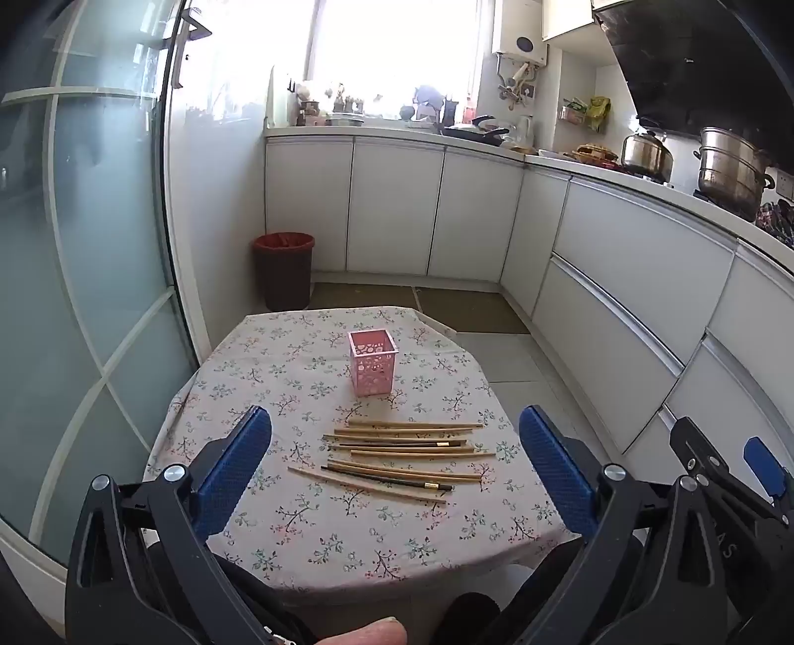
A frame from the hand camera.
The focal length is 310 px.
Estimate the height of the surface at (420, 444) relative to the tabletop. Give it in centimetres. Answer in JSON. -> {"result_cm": 0.0}
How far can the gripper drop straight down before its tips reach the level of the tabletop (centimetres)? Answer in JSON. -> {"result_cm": 32.2}
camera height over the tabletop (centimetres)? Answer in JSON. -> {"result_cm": 42.1}
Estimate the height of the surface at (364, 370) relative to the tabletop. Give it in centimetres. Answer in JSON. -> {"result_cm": 6.2}
